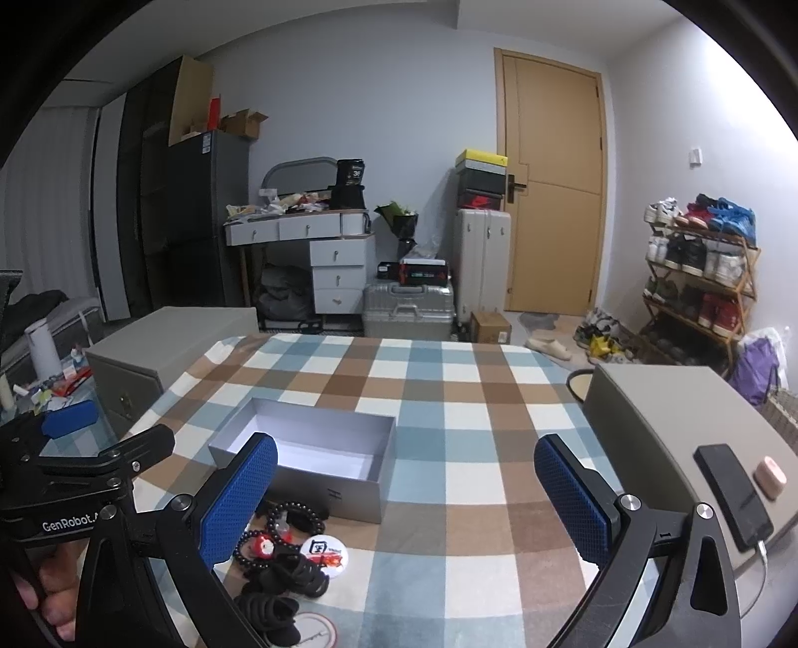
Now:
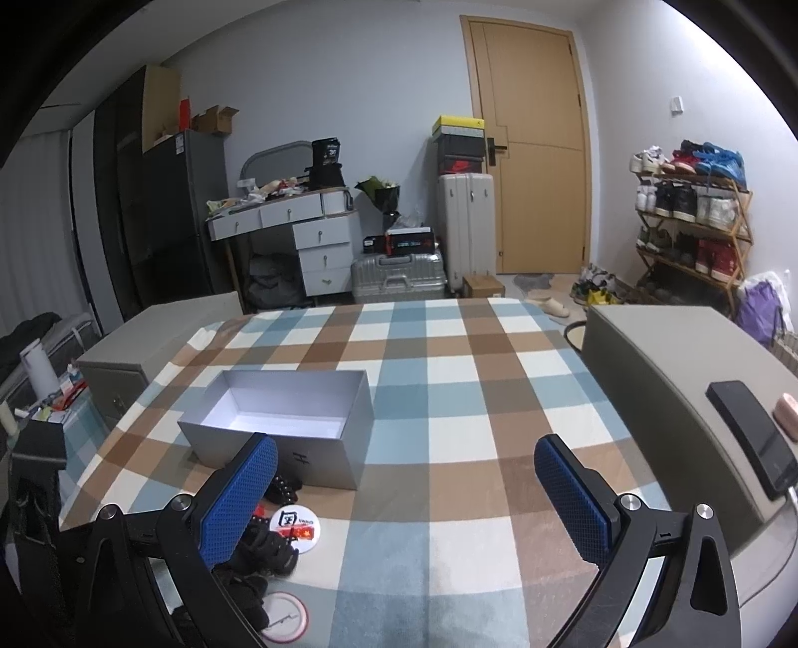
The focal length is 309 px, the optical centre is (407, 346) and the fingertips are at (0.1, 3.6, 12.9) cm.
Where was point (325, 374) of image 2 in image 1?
[353, 415]
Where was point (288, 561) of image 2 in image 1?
[320, 586]
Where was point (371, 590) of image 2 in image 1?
[394, 613]
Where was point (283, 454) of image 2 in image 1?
[318, 488]
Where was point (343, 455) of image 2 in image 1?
[377, 496]
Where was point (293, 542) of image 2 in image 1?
[323, 568]
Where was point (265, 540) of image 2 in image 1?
[303, 567]
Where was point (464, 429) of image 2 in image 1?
[477, 475]
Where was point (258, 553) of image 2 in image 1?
[296, 579]
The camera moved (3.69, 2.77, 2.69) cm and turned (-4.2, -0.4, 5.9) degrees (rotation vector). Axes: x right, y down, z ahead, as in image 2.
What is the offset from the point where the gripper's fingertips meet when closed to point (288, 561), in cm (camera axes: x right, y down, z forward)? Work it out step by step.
Same point in image 1: (320, 586)
Lens distortion: too large to triangulate
Depth by eye ≈ 16.4 cm
Right of the camera ≈ -8.3 cm
Down from the camera ≈ 14.9 cm
Offset = (right, down, depth) − fingertips = (-8.3, 14.9, 16.4) − (0.1, 3.6, 12.9) = (-8.4, 11.3, 3.5) cm
Would closing now pinch that exact spot? no
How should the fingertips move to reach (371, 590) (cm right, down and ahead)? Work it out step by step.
Same point in image 1: (394, 613)
Lens distortion: too large to triangulate
Depth by eye ≈ 16.2 cm
Right of the camera ≈ -2.5 cm
Down from the camera ≈ 16.9 cm
Offset = (right, down, depth) − fingertips = (-2.5, 16.9, 16.2) − (0.1, 3.6, 12.9) = (-2.6, 13.3, 3.3) cm
Would closing now pinch that exact spot? no
